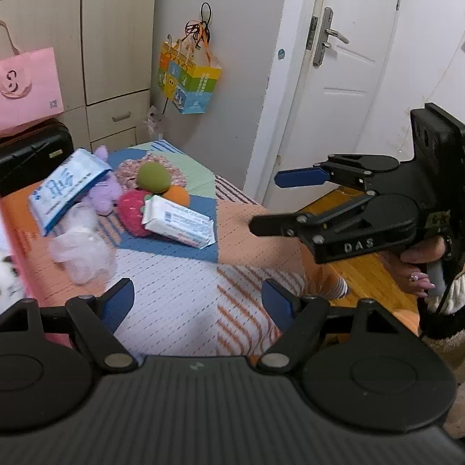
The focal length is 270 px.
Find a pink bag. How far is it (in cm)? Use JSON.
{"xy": [16, 92], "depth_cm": 65.7}
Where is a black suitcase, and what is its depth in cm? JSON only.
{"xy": [24, 158], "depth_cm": 72.5}
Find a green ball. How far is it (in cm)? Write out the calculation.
Location: (153, 178)
Edges: (138, 171), (170, 184)
Apparent size = sqrt((170 - 138)^2 + (184 - 171)^2) = 35 px
Physical size: about 4.7 cm
Distance from the camera = focal length * physical size / apparent size = 270 * 4.7 / 35 = 36.3 cm
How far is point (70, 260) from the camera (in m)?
0.26
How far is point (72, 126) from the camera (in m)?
1.02
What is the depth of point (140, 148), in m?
0.50
